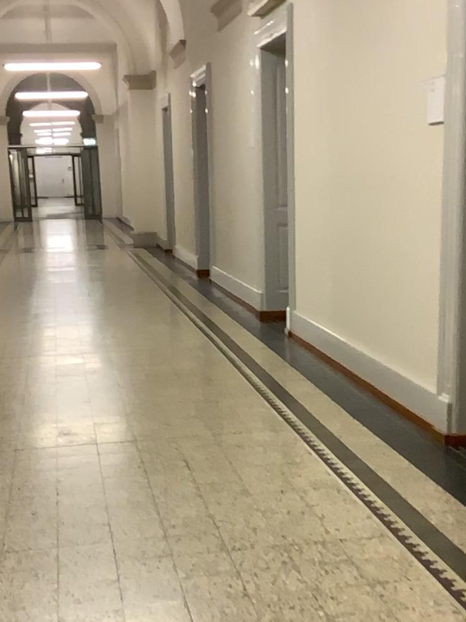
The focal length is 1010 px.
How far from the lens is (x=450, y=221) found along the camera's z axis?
15.3ft

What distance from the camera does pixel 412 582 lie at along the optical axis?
126 inches

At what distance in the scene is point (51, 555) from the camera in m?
3.52

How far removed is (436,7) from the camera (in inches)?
185

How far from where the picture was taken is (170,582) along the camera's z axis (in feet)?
10.7

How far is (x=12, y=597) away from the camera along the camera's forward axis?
316 centimetres

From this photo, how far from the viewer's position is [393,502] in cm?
401

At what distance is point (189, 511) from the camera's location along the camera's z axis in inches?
155

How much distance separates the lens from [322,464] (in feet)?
14.9
